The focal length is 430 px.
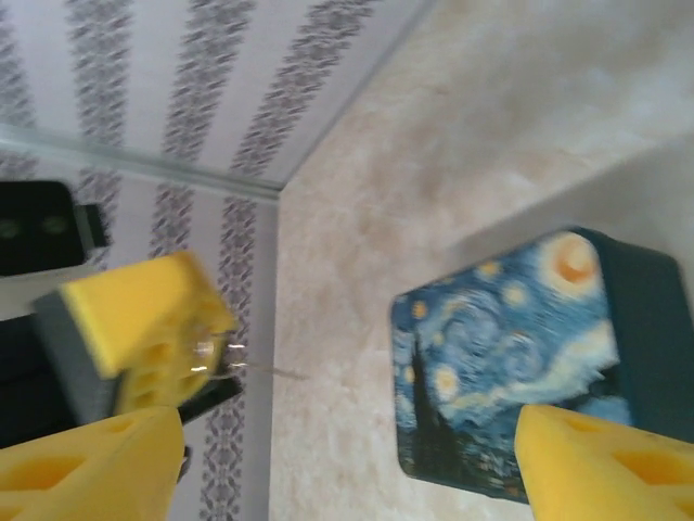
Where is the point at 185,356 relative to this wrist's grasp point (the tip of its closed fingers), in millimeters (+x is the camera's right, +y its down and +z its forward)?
(-58, -3, 58)

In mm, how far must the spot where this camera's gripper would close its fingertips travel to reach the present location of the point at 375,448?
407

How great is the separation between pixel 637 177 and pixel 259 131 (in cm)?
64.2

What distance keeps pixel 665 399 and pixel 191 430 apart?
74.3cm

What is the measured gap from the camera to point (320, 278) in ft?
2.16

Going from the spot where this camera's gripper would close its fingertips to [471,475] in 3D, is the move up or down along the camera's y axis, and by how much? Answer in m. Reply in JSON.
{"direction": "down", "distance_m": 0.085}

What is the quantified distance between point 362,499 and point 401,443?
0.22 m

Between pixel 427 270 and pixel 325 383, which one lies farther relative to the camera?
pixel 325 383

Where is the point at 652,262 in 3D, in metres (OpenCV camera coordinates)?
(0.155, -0.002, 0.215)

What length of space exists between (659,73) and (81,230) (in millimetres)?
330

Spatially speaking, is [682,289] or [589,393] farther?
[682,289]

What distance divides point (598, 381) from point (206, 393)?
0.572ft

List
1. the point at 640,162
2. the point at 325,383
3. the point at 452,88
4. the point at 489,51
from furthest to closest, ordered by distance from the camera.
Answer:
the point at 325,383
the point at 452,88
the point at 489,51
the point at 640,162

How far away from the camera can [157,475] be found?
84mm

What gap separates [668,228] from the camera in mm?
235

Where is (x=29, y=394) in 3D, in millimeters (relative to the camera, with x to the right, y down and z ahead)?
(-117, 48, 156)

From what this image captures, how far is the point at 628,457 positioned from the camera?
70 mm

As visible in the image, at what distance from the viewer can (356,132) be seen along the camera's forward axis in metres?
0.61

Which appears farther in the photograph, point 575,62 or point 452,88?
point 452,88

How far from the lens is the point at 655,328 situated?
0.20 metres

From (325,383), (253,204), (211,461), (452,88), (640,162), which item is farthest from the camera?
(253,204)

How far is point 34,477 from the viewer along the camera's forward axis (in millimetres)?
71

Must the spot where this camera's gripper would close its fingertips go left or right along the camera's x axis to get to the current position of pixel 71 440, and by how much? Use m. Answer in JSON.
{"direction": "left", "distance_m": 0.049}

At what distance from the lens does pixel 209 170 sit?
885mm

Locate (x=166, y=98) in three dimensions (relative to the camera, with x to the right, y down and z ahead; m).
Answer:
(-0.291, -0.268, 0.681)

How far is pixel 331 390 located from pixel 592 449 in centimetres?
52.9

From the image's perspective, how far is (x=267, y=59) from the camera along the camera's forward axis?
1.989 feet
